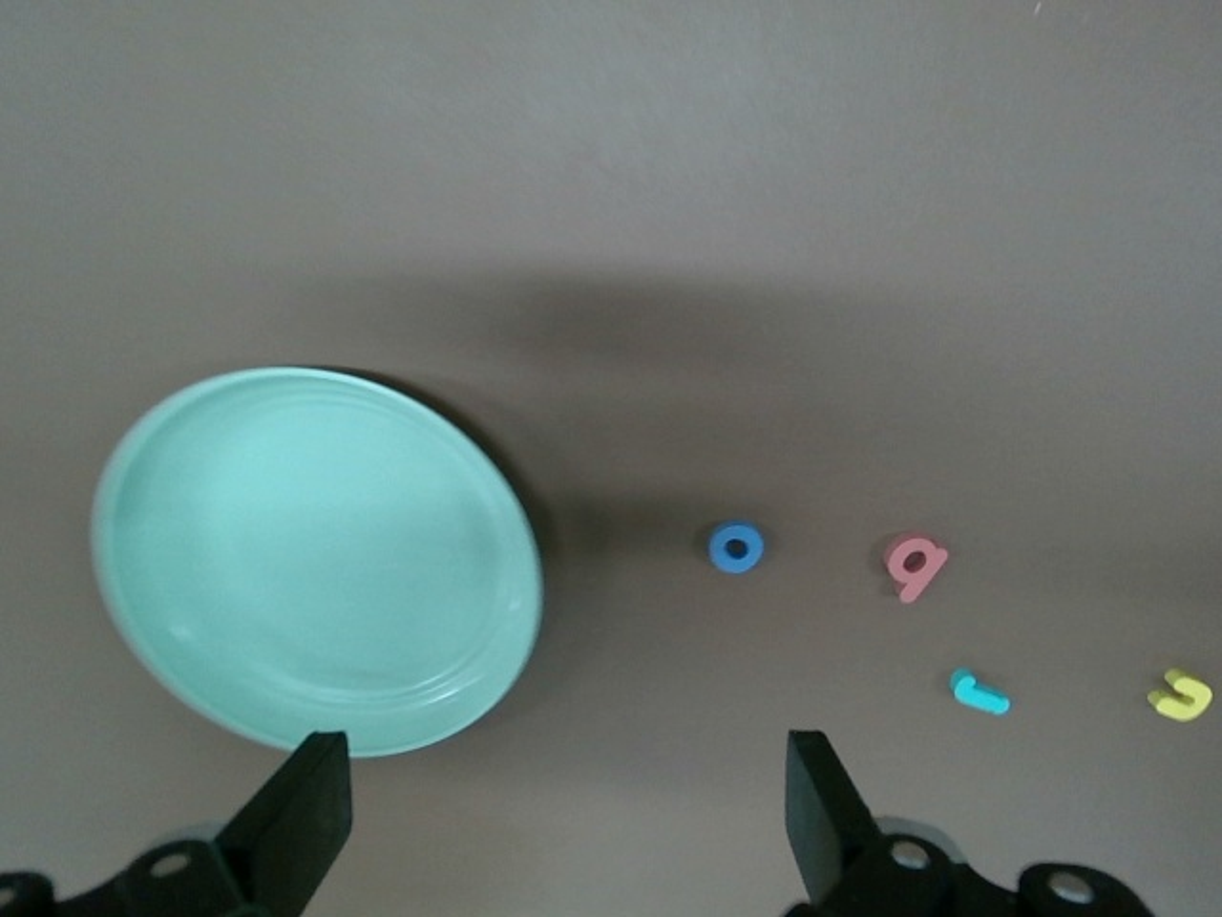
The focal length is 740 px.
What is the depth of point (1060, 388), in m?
0.327
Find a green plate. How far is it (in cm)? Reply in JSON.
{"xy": [316, 558], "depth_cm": 35.3}
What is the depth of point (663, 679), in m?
0.380
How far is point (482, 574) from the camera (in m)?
0.352
